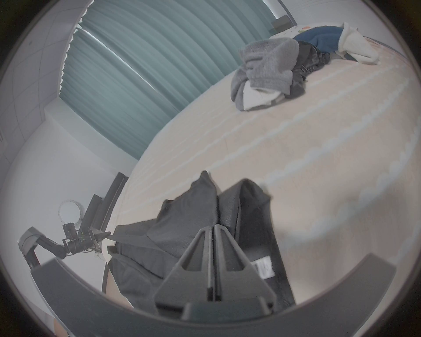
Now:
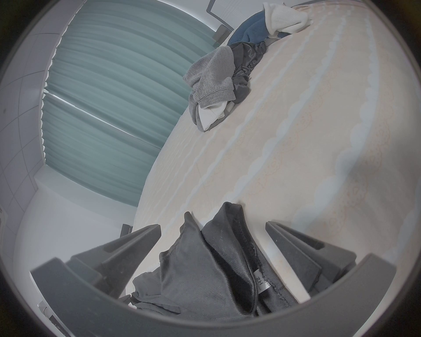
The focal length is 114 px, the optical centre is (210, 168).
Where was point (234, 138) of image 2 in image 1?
[276, 130]
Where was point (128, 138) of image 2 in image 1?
[150, 91]
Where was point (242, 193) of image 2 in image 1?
[273, 184]
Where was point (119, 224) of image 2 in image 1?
[115, 171]
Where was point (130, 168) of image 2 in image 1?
[143, 120]
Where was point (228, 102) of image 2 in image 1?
[281, 93]
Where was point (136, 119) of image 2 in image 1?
[164, 74]
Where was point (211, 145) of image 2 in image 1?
[247, 127]
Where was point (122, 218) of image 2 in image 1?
[120, 167]
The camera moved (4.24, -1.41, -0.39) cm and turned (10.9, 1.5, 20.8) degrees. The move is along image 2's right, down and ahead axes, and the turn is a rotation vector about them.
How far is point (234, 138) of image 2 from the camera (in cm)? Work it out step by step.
In image 1: (276, 130)
Lens distortion: too large to triangulate
Depth by eye: about 18.9 cm
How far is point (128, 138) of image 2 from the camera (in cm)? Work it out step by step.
In image 1: (150, 91)
Lens distortion: too large to triangulate
Depth by eye: about 139.5 cm
